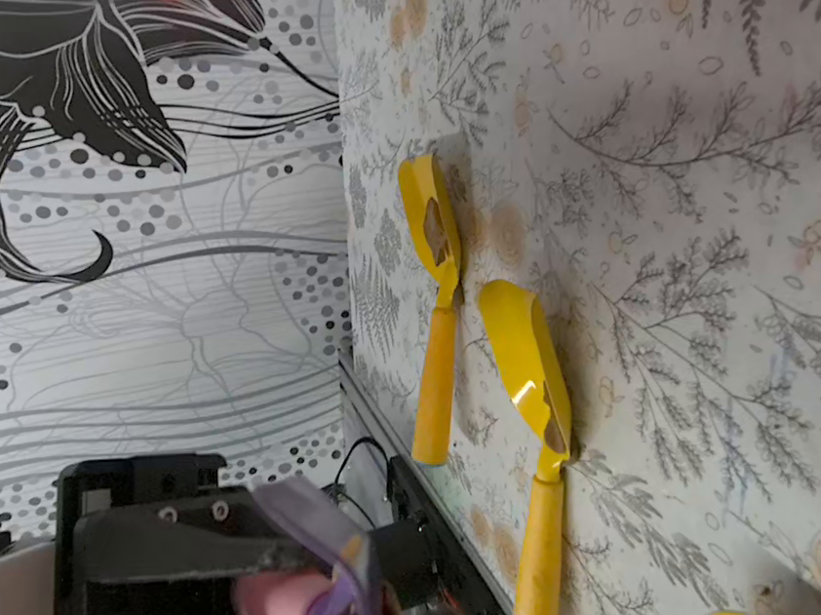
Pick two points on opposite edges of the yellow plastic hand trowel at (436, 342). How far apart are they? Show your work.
True size ≈ 19.6 cm
Opposite edges: (427, 155), (442, 463)
Size in the image = sqrt((442 - 427)^2 + (463 - 155)^2) = 308 px
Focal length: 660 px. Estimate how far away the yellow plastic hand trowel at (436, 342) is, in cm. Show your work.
Depth = focal length * true size / size in the image = 660 * 19.6 / 308 = 42.0 cm
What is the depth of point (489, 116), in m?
0.381
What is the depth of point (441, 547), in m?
0.526
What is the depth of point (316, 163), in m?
0.756
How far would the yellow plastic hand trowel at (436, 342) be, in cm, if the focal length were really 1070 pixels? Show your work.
Depth = focal length * true size / size in the image = 1070 * 19.6 / 308 = 68.1 cm
